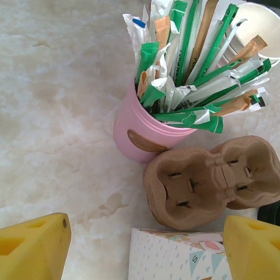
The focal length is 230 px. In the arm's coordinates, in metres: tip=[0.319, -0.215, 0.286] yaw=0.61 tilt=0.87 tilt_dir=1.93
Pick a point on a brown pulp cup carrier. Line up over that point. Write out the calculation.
Brown pulp cup carrier: at (213, 181)
Where the gripper would land: (94, 230)
Gap right in the image ≈ 0.152 m
Gap up in the image ≈ 0.066 m
Image right, in the arm's axes = (cos(yaw), sin(yaw)) = (cos(0.61), sin(0.61)) = (0.820, 0.573)
Image up, in the arm's axes = (-sin(yaw), cos(yaw)) = (-0.573, 0.820)
Move = gap right × image right + gap up × image up = 0.152 × (0.820, 0.573) + 0.066 × (-0.573, 0.820) = (0.087, 0.141) m
Goal = tip + move = (0.319, -0.215) + (0.087, 0.141) = (0.406, -0.074) m
Length of the move = √(0.087² + 0.141²) = 0.166 m
Already lined up (within 0.02 m)? 0.166 ≥ 0.02, so no
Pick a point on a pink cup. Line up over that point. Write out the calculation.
Pink cup: at (138, 130)
Where the gripper would land: (94, 230)
Gap right in the image ≈ 0.035 m
Gap up in the image ≈ 0.116 m
Image right, in the arm's axes = (cos(yaw), sin(yaw)) = (cos(0.61), sin(0.61)) = (0.820, 0.573)
Image up, in the arm's axes = (-sin(yaw), cos(yaw)) = (-0.573, 0.820)
Move = gap right × image right + gap up × image up = 0.035 × (0.820, 0.573) + 0.116 × (-0.573, 0.820) = (-0.038, 0.115) m
Goal = tip + move = (0.319, -0.215) + (-0.038, 0.115) = (0.281, -0.100) m
Length of the move = √((-0.038)² + 0.115²) = 0.121 m
Already lined up (within 0.02 m)? 0.121 ≥ 0.02, so no
